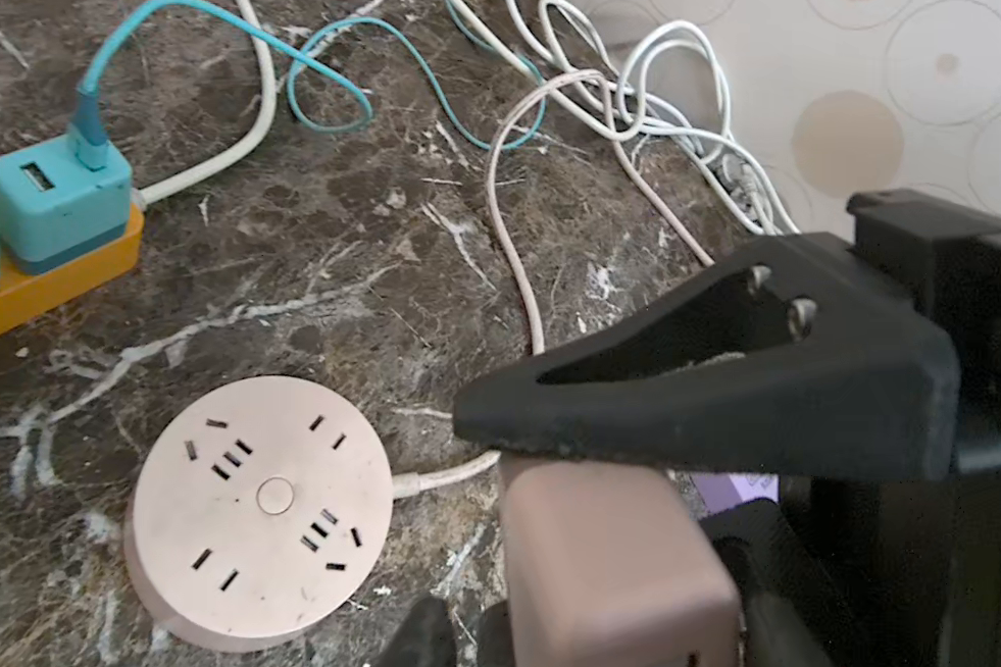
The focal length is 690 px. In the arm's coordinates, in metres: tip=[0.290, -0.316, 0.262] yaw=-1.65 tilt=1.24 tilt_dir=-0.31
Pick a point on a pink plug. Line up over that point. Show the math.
Pink plug: pixel (603, 586)
Going straight down, the gripper lands at: (592, 641)
Gap right in the picture ≈ -0.005 m
Gap up in the picture ≈ 0.003 m
Picture right, in the arm's axes = (cos(yaw), sin(yaw)) = (cos(-1.65), sin(-1.65)) = (-0.079, -0.997)
Picture up, in the arm's axes = (-sin(yaw), cos(yaw)) = (0.997, -0.079)
Move = gap right * picture right + gap up * picture up = -0.005 * (-0.079, -0.997) + 0.003 * (0.997, -0.079) = (0.003, 0.005) m
Goal = tip + move = (0.290, -0.316) + (0.003, 0.005) = (0.293, -0.311) m
Distance to move = sqrt(0.003^2 + 0.005^2) = 0.006 m
Already lined up (within 0.02 m)? 0.006 < 0.02, so yes
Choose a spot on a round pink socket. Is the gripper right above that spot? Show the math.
Round pink socket: pixel (261, 512)
Going straight down, the gripper lands at: (592, 641)
Gap right in the picture ≈ -0.017 m
Gap up in the picture ≈ 0.082 m
Picture right, in the arm's axes = (cos(yaw), sin(yaw)) = (cos(-1.65), sin(-1.65)) = (-0.079, -0.997)
Picture up, in the arm's axes = (-sin(yaw), cos(yaw)) = (0.997, -0.079)
Move = gap right * picture right + gap up * picture up = -0.017 * (-0.079, -0.997) + 0.082 * (0.997, -0.079) = (0.083, 0.010) m
Goal = tip + move = (0.290, -0.316) + (0.083, 0.010) = (0.373, -0.306) m
Distance to move = sqrt(0.083^2 + 0.010^2) = 0.084 m
Lined up (within 0.02 m)? 0.084 >= 0.02, so no
